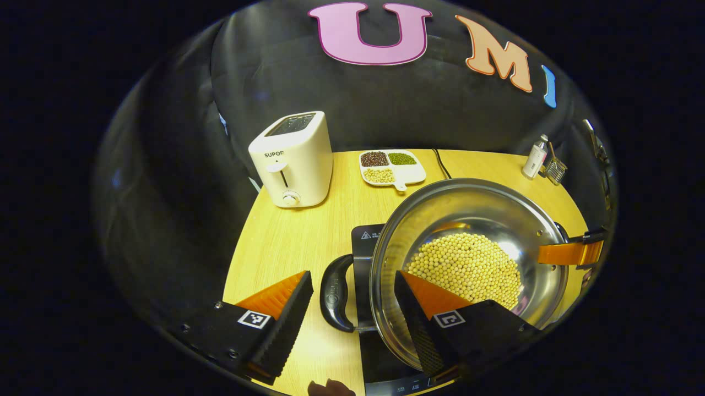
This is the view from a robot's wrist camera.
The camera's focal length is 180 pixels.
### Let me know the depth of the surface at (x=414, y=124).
42.6 cm

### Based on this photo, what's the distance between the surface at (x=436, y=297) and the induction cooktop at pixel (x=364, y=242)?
14.4 cm

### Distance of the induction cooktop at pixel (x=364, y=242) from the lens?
23.0 cm

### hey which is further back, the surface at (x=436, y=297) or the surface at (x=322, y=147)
the surface at (x=322, y=147)

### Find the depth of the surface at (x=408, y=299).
10.2 cm

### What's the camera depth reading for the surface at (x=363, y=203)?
35.0 cm

